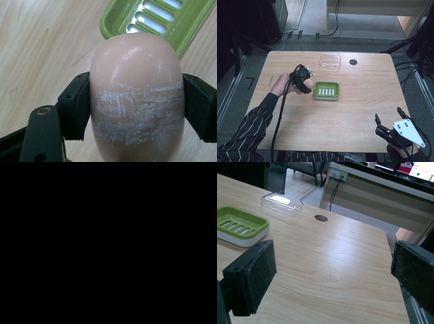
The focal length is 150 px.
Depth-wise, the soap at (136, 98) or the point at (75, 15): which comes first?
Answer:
That's the soap at (136, 98).
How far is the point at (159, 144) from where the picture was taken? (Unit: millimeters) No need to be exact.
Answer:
Roughly 71 mm.
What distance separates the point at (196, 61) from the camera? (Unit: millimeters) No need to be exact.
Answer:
Close to 169 mm.
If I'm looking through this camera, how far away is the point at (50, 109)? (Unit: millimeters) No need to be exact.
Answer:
Depth: 70 mm.
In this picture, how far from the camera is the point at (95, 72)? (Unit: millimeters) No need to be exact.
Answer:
I'd say 75 mm.
